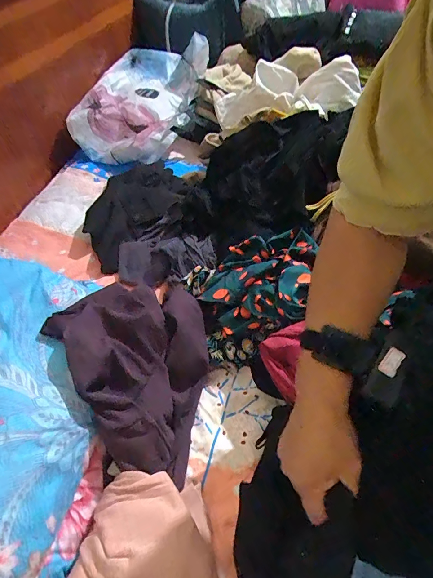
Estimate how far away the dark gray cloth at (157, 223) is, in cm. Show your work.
Endpoints: (83, 223), (210, 223)
Actual size ≈ 29.7 cm
Size in pixels = 210 − 83 = 127 px
Focal length ≈ 340 px
Distance from the camera = focal length × actual size / size in pixels = 340 × 29.7 / 127 = 79.5 cm
